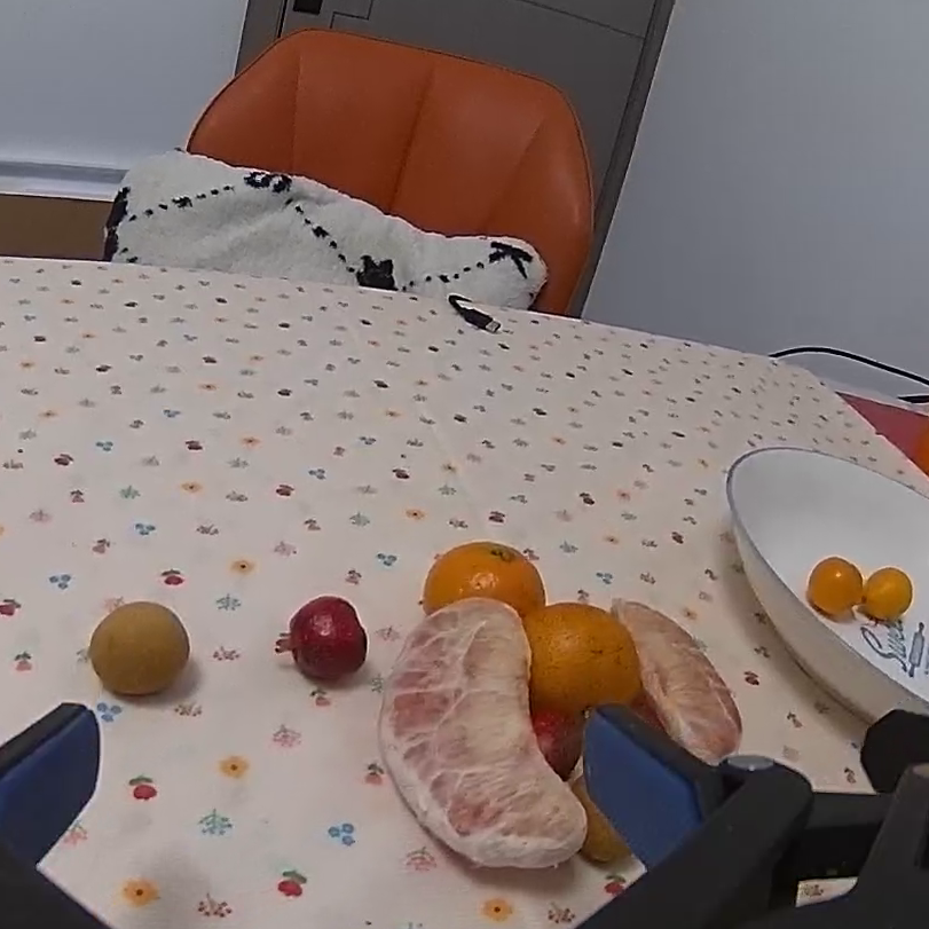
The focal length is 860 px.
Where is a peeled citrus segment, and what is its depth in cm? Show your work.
Location: (458, 748)
Edge pixels: (389, 772), (530, 725)
Size in pixels = √((530 - 389)² + (772 - 725)²) = 149 px
Physical size ≈ 4.0 cm
Depth = focal length × physical size / size in pixels = 860 × 4.0 / 149 = 23.1 cm
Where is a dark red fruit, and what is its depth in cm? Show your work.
Location: (325, 639)
Edge pixels: (295, 613), (360, 666)
Size in pixels = √((360 - 295)² + (666 - 613)²) = 84 px
Physical size ≈ 2.5 cm
Depth = focal length × physical size / size in pixels = 860 × 2.5 / 84 = 25.6 cm
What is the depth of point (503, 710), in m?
0.23
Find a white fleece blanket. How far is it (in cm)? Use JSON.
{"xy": [179, 210], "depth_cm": 85.2}
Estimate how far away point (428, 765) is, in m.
0.22
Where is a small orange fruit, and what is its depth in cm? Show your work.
Location: (483, 567)
Edge pixels: (426, 575), (541, 581)
Size in pixels = √((541 - 426)² + (581 - 575)²) = 115 px
Physical size ≈ 3.8 cm
Depth = focal length × physical size / size in pixels = 860 × 3.8 / 115 = 28.4 cm
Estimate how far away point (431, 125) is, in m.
0.95
